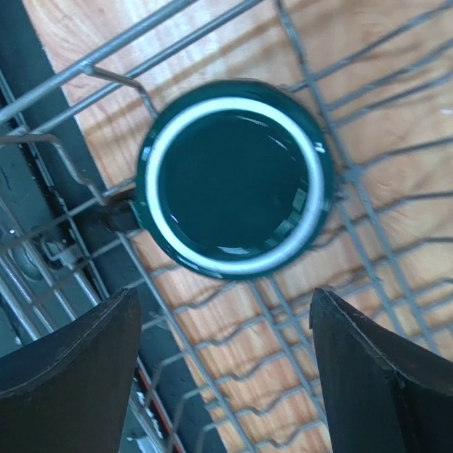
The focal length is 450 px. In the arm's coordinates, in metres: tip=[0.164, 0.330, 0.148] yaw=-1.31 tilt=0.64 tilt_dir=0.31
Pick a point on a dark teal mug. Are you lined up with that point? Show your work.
Dark teal mug: at (231, 196)
Where the gripper would land if lowered vertically: (230, 268)
Gap right in the image ~ 0.000 m
Gap up in the image ~ 0.029 m
Image right, in the arm's axes = (cos(yaw), sin(yaw)) = (cos(-1.31), sin(-1.31)) = (0.258, -0.966)
Image up, in the arm's axes = (-sin(yaw), cos(yaw)) = (0.966, 0.258)
Move = gap right * image right + gap up * image up = 0.000 * (0.258, -0.966) + 0.029 * (0.966, 0.258) = (0.028, 0.007) m
New position = tip + move = (0.164, 0.330) + (0.028, 0.007) = (0.192, 0.337) m
Length of the move = sqrt(0.028**2 + 0.007**2) = 0.029 m
Lined up (within 0.02 m)? 0.029 >= 0.02, so no
